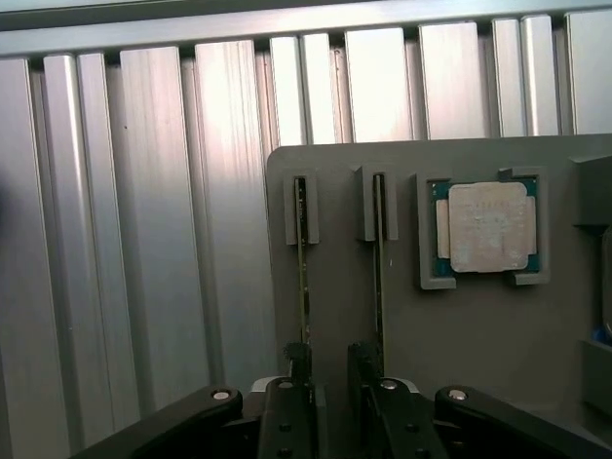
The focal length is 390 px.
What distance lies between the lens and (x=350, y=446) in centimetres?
19.4

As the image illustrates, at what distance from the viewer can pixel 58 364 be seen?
204mm

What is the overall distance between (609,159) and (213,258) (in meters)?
0.199

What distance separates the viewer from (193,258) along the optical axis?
0.205 m

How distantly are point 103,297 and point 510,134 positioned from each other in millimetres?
236

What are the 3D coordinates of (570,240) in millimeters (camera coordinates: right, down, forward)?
(139, 6, 199)

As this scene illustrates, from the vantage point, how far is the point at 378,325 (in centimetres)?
19.1

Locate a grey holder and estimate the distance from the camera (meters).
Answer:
[334, 210], 0.198 meters

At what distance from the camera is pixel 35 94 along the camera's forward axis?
0.205m

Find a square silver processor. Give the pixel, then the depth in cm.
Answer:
[486, 224], 18.5 cm

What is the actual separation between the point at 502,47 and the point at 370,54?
0.071 metres

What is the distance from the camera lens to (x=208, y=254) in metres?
0.205

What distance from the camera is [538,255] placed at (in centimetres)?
18.8

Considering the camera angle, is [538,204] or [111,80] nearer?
[538,204]

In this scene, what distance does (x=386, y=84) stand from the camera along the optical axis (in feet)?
0.675

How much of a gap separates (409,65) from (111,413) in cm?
24.9

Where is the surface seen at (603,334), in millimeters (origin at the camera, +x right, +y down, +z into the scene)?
(153, 54, 195)
